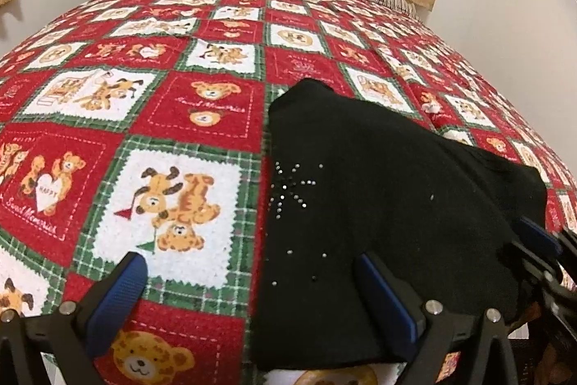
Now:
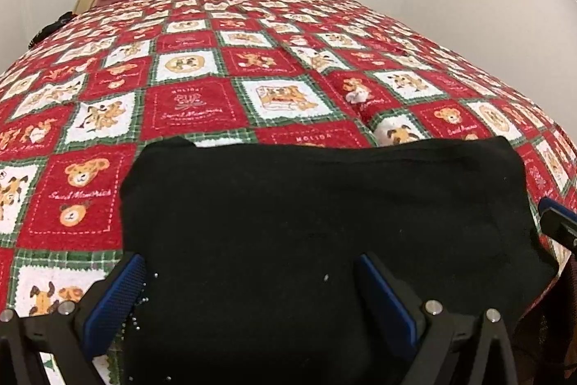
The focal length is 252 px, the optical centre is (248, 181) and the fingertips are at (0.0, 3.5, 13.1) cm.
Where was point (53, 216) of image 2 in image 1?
[180, 114]
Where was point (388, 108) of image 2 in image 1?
[454, 124]
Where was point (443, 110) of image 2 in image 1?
[493, 139]
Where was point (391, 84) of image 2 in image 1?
[457, 107]
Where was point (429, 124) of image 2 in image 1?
[482, 145]
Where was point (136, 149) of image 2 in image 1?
[265, 87]
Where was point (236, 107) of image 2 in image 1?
[344, 84]
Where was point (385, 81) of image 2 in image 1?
[452, 103]
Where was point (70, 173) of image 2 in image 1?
[197, 87]
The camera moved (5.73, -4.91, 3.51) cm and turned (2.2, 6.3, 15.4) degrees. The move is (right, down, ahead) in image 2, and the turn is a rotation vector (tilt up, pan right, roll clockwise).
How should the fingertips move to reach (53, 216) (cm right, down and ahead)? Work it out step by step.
Match in image 1: (180, 114)
Lens distortion: too large to triangulate
Depth ~ 13.7 cm
Right of the camera ~ -13.8 cm
Down from the camera ~ 2.4 cm
Offset = (right, down, depth) - fingertips = (-13.8, 2.4, 13.7) - (0.0, 3.5, 13.1) = (-13.8, -1.1, 0.6) cm
Between the fingers? no
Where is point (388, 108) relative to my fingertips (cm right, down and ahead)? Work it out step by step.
Match in image 1: (454, 124)
Lens distortion: too large to triangulate
Depth ~ 22.0 cm
Right of the camera ~ 14.3 cm
Down from the camera ~ -7.4 cm
Offset = (right, down, depth) - fingertips = (14.3, -7.4, 22.0) - (0.0, 3.5, 13.1) = (14.3, -10.9, 8.9) cm
Between the fingers? no
